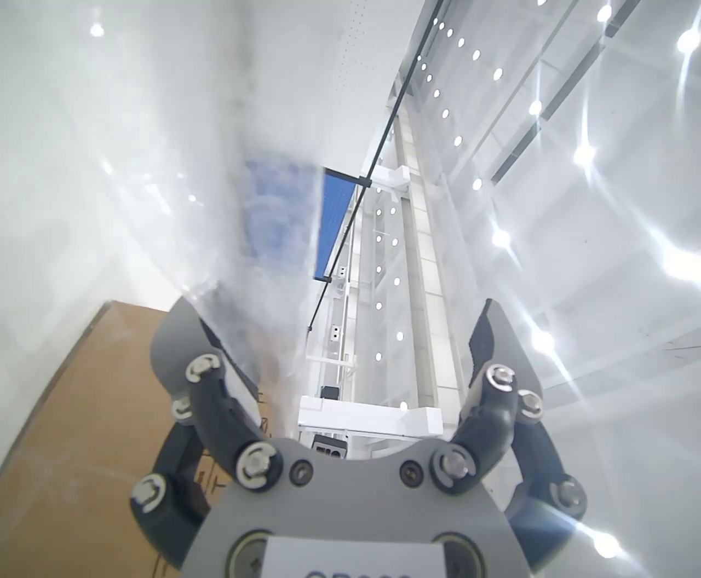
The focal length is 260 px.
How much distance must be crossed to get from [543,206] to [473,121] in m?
3.650

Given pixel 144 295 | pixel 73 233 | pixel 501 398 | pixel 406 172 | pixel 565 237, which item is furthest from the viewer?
pixel 406 172

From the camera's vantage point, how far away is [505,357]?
8.8 centimetres

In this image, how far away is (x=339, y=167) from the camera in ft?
7.169

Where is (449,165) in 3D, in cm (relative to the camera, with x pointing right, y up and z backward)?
(274.3, 368.9, -773.6)

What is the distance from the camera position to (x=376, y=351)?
7.221m

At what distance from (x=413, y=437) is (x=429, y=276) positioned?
3.878 metres

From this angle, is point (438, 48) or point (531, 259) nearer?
point (531, 259)

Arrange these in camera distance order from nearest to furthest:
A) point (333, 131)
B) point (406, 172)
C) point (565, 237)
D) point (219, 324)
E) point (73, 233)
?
point (219, 324), point (73, 233), point (333, 131), point (565, 237), point (406, 172)

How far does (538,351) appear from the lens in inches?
180.06

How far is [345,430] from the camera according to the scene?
17.262 ft

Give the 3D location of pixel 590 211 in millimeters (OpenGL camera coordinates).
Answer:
(3829, 1274, -4102)

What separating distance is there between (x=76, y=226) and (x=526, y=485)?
26.5 cm

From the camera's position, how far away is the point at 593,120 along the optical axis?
4.163m

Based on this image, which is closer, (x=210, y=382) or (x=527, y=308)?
(x=210, y=382)

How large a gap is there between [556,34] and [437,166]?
4.081 meters

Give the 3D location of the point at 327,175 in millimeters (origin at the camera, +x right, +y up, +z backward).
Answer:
(-260, 982, -2246)

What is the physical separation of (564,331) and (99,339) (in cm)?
546.6

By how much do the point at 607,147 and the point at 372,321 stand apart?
616.4 cm

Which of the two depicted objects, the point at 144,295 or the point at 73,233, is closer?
the point at 73,233

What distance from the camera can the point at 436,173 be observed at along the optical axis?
822.0 centimetres

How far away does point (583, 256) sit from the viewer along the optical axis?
412.4cm

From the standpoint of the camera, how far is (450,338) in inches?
246.61
